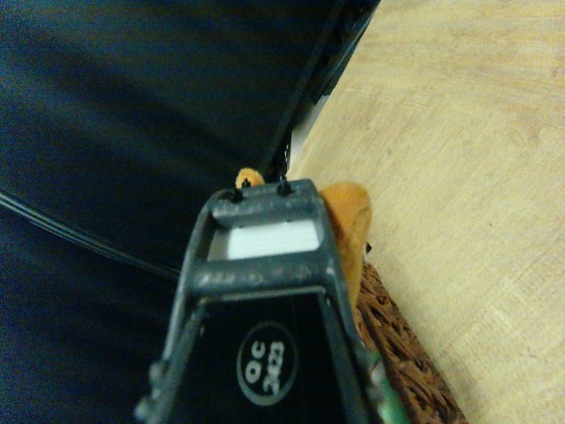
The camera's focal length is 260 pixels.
Question: When you look at this photo, can you tell me which of the two, the spot at pixel (387, 85) or the spot at pixel (104, 20), is positioned farther away from the camera that took it?
Answer: the spot at pixel (104, 20)

Question: In this picture, how far from the camera is the spot at pixel (359, 162)? Round it.
Answer: 42cm

Question: Range to the spot at pixel (32, 103)? Round it.
Answer: 53cm

Question: Distance of the spot at pixel (128, 49) from the lens? Round it.
Answer: 55cm

Question: Measured from the camera, is the spot at pixel (32, 185) farther than the spot at pixel (513, 294)? (Y/N)
Answer: Y

